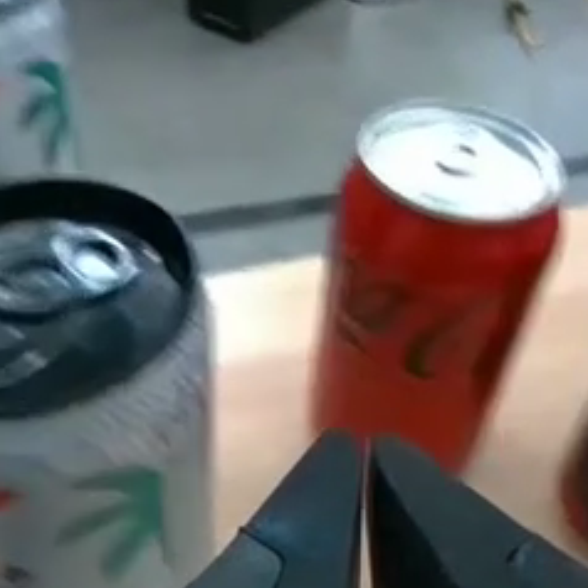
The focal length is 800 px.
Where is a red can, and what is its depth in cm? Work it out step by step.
Position in the image: (448, 211)
Opposite edges: (333, 248), (523, 308)
Span in pixels = sqrt((523 - 333)**2 + (308 - 248)**2) = 199 px
Actual span ~ 5.4 cm
Depth = focal length * actual span / span in pixels = 800 * 5.4 / 199 = 21.7 cm
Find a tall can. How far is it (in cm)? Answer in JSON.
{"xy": [30, 327], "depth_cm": 12.0}
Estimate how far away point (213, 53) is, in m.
2.332
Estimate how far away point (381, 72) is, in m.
2.305
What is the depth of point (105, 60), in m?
2.267
